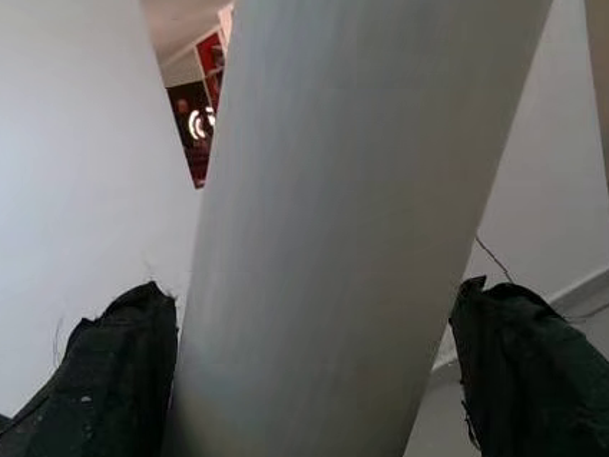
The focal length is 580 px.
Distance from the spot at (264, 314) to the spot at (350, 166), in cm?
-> 2.1 cm.
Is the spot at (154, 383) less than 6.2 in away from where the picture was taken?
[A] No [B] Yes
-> [B]
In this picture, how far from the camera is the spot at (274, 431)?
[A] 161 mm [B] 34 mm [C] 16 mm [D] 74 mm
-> [D]
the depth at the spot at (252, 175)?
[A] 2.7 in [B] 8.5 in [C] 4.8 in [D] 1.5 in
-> [A]
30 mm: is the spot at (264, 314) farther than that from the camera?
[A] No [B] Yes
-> [B]
